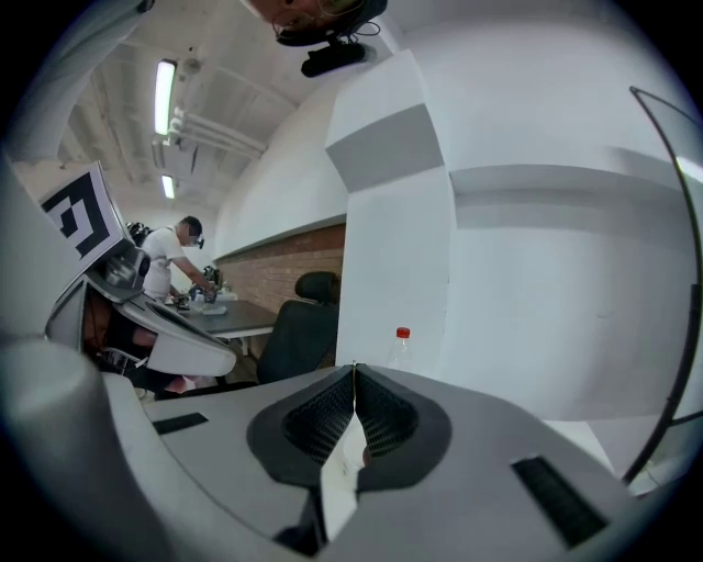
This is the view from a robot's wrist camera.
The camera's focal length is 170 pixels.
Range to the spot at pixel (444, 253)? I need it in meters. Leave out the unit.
0.362
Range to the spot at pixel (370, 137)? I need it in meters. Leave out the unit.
0.406
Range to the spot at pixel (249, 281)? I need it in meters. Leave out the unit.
1.580
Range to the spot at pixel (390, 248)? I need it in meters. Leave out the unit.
0.456
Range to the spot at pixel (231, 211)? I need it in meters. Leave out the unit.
1.982
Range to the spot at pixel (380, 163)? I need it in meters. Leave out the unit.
0.447
